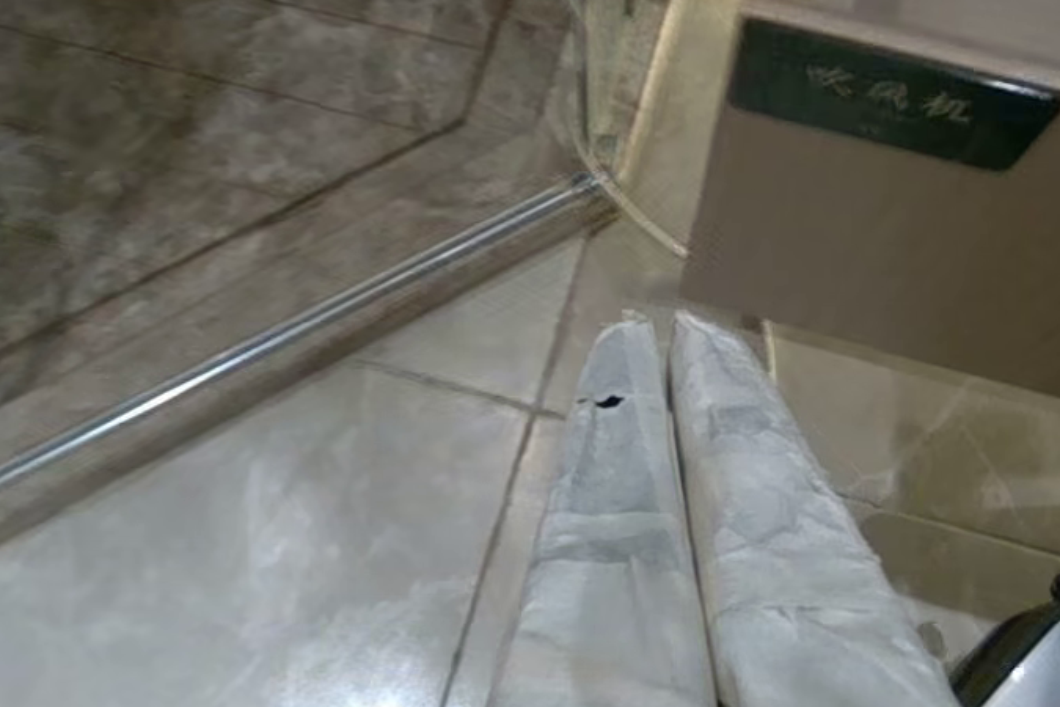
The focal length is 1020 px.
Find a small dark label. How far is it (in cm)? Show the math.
Pixel: (812, 80)
Edges: (737, 61), (1037, 135)
Apparent size = sqrt((1037 - 737)**2 + (135 - 61)**2) = 309 px
True size ~ 9.6 cm
Distance from the camera = focal length * true size / apparent size = 1020 * 9.6 / 309 = 31.7 cm
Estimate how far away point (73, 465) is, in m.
0.721
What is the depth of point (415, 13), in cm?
82.3
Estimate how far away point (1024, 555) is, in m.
0.732
